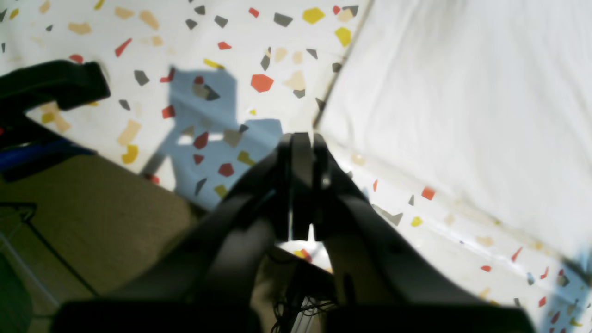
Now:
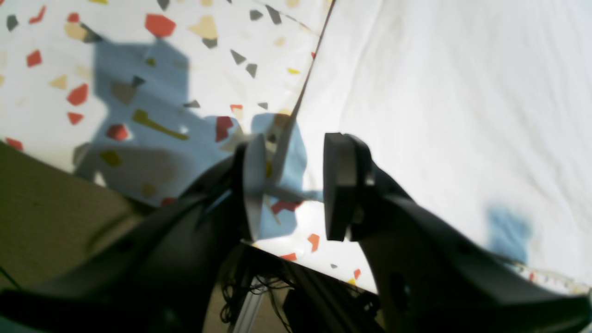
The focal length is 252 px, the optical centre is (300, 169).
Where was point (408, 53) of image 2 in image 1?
[481, 89]
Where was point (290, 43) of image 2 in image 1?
[366, 88]
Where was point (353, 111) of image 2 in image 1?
[425, 147]
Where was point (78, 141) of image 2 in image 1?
[200, 177]
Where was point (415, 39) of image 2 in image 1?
[488, 75]
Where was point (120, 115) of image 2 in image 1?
[229, 156]
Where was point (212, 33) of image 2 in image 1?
[301, 85]
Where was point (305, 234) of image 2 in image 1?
hidden
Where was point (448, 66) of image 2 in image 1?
[525, 98]
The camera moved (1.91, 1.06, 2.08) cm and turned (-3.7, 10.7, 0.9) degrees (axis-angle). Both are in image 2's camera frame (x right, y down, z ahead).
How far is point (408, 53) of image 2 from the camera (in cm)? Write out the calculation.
In image 1: (481, 89)
Lens distortion: small
With the camera's turn undone = (481, 89) rotated by (3.7, -10.7, -0.9) degrees = (419, 78)
Parallax in y = 78 - 53 = 25 px
Pixels from centre = 78 - 169 = -91 px
Depth = (focal length · move down - pixels from centre · move ahead) / parallax = (252 · 1.06 - (-91) · 2.08) / 25 = (267.12 - (-189.28)) / 25 = 456.4 / 25 = 18.3 cm
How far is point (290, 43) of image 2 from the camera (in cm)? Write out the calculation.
In image 1: (366, 88)
Lens distortion: small
With the camera's turn undone = (366, 88) rotated by (3.7, -10.7, -0.9) degrees = (317, 72)
Parallax in y = 72 - 43 = 29 px
Pixels from centre = 72 - 169 = -97 px
Depth = (focal length · move down - pixels from centre · move ahead) / parallax = (252 · 1.06 - (-97) · 2.08) / 29 = (267.12 - (-201.76)) / 29 = 468.88 / 29 = 16.2 cm
